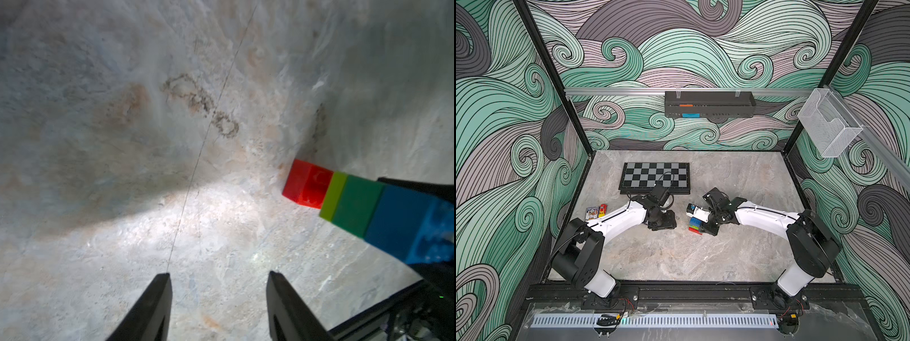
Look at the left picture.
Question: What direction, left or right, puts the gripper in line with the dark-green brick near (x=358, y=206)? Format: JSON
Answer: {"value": "right"}

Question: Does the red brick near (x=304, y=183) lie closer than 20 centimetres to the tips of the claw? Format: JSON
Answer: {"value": true}

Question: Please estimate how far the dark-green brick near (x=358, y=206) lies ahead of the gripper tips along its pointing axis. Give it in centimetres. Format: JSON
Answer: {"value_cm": 3.3}

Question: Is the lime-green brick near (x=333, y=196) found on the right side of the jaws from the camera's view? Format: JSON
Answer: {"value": true}

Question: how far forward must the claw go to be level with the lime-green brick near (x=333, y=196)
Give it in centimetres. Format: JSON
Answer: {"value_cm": 4.6}

